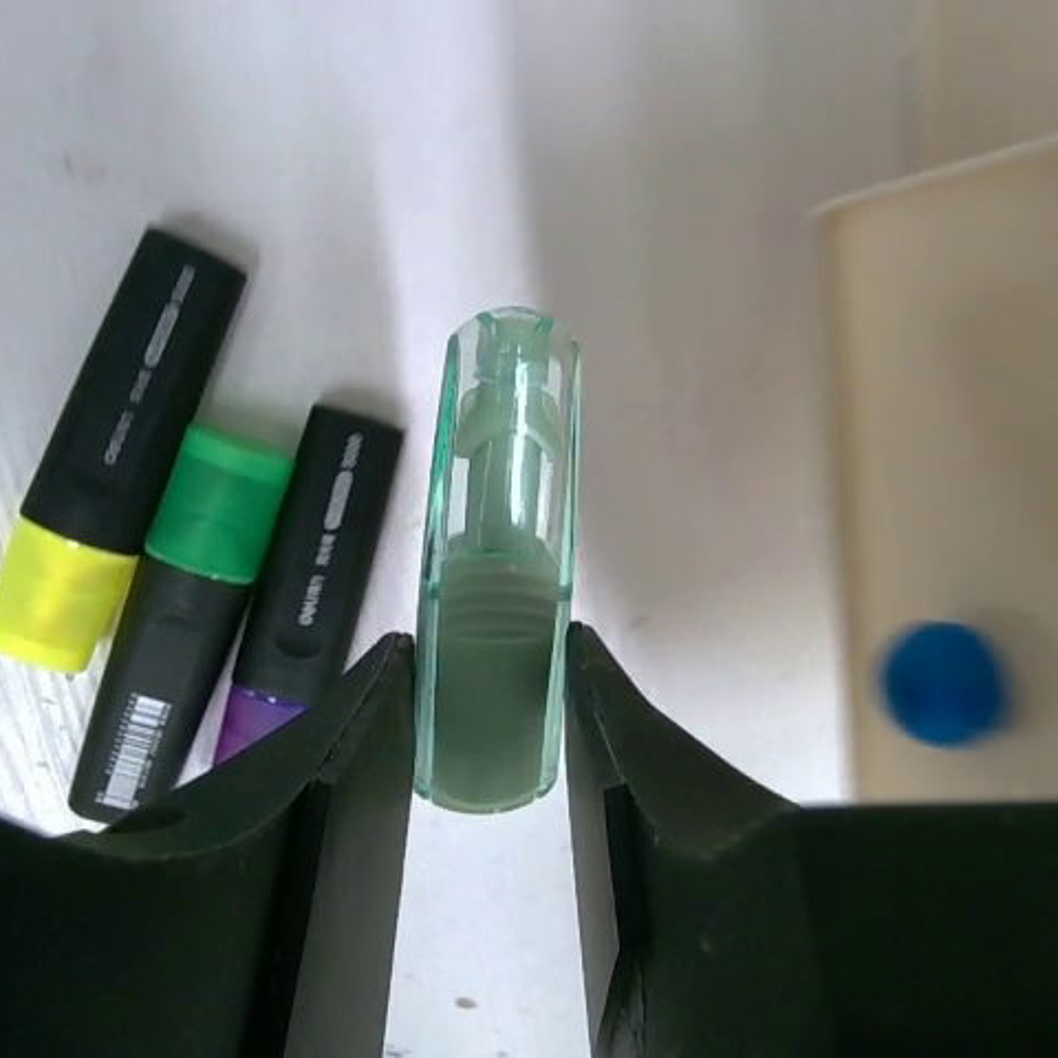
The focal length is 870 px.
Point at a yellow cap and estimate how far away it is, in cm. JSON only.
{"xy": [45, 600], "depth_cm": 19.9}
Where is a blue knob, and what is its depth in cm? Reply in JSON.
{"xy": [944, 679], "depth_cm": 12.5}
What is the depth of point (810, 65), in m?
0.218
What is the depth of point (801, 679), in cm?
26.1
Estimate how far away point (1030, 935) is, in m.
0.030
